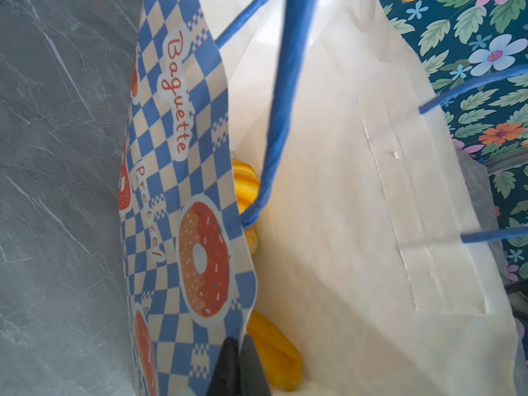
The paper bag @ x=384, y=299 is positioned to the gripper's right.
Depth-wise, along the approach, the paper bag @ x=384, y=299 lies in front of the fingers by 7.8 centimetres.
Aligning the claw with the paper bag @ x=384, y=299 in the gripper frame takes 10.5 centimetres to the right and 6.0 centimetres down.
